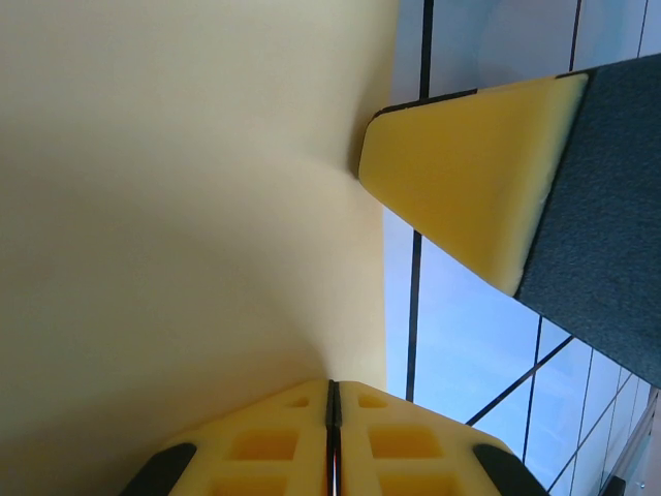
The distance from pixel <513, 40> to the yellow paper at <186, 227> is 4.7 in.
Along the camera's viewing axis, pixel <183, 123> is 2.5 in out.
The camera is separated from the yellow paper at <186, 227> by 2.6 in.
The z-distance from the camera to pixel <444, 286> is 4.9 in.
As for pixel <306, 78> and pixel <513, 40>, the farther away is pixel <513, 40>.
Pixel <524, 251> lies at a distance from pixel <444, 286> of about 2.4 in.
